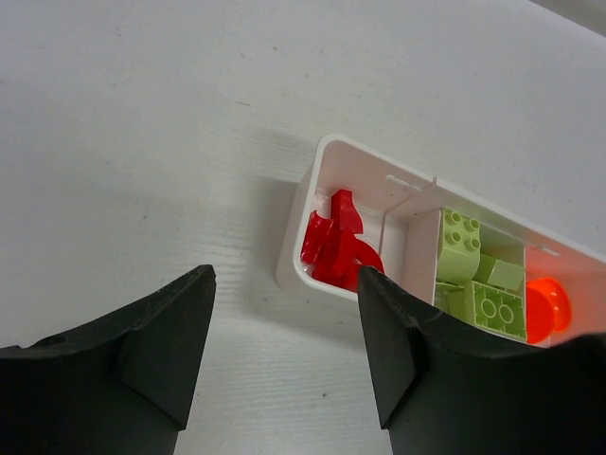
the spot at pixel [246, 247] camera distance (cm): 25.1
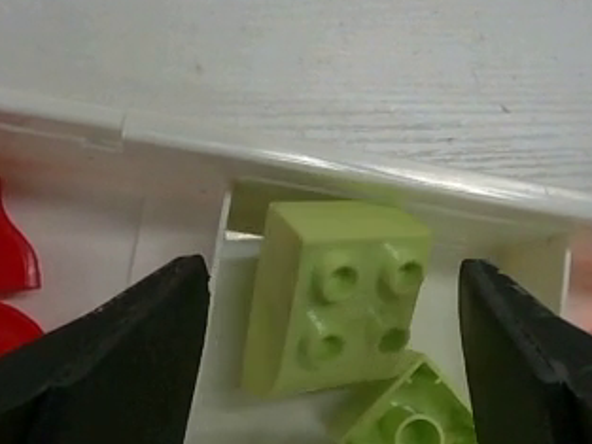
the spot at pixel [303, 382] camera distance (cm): 16.6
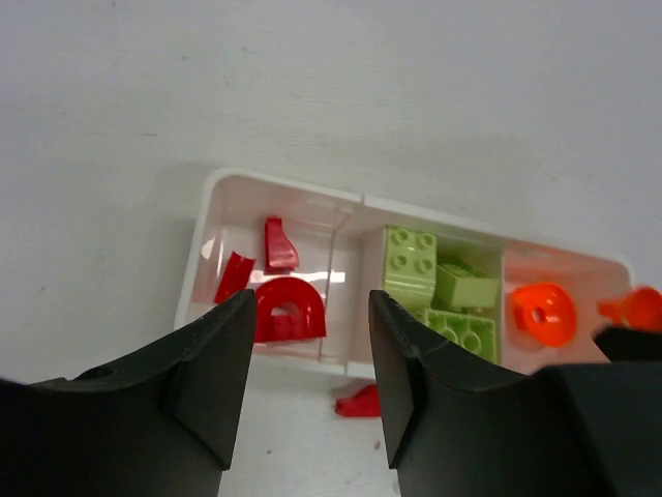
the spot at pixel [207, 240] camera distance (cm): 21.5
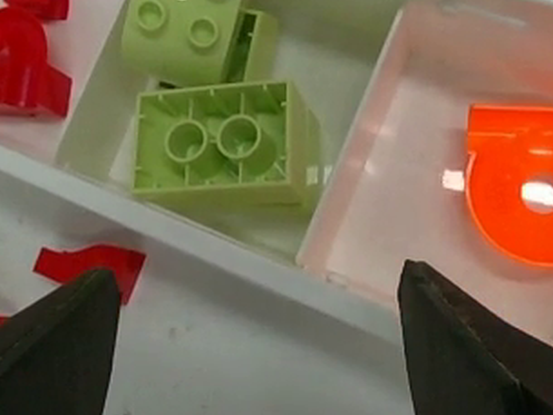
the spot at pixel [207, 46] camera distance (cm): 21.1
